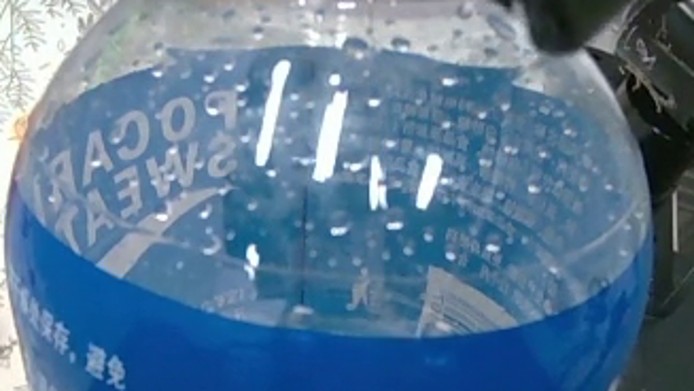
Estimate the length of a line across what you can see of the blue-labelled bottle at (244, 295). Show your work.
Actual size ≈ 5.5 cm
Opposite edges: (13, 295), (644, 295)
Size in the image = 644 - 13 = 631 px
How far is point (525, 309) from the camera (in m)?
0.06
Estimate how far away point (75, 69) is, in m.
0.07
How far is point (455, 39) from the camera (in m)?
0.07
